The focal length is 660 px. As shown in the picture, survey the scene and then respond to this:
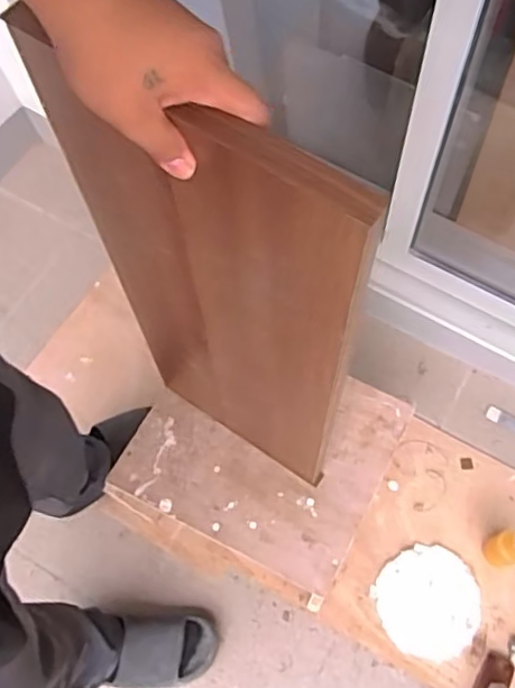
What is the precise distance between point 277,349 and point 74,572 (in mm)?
783

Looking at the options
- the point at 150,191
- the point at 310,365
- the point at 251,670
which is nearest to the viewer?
the point at 150,191

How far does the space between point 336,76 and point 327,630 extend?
0.92 meters

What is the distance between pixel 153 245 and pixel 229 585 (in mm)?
783

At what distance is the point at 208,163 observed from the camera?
1.331 feet

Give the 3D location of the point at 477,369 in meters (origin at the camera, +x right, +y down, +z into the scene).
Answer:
(0.437, 0.051, 1.273)

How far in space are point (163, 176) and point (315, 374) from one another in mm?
219

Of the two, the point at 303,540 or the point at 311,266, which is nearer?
the point at 311,266

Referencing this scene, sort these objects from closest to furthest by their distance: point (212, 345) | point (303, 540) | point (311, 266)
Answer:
point (311, 266) < point (212, 345) < point (303, 540)

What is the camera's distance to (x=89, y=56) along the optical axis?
1.155 feet

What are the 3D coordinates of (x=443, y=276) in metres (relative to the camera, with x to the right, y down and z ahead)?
(0.339, -0.122, 1.168)

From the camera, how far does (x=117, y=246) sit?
62.1 centimetres

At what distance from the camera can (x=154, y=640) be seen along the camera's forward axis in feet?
3.55

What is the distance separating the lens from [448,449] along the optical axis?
1.23 meters

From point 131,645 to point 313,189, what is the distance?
93.1cm

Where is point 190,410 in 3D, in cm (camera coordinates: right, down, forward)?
(-9.6, 9.6, 97.6)

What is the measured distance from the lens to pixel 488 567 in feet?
3.73

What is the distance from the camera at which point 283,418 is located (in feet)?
2.52

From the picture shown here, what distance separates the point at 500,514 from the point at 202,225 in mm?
936

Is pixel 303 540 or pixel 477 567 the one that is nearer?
pixel 303 540

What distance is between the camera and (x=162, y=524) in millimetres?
1204

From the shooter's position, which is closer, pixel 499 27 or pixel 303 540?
pixel 303 540

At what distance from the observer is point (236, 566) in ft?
3.86
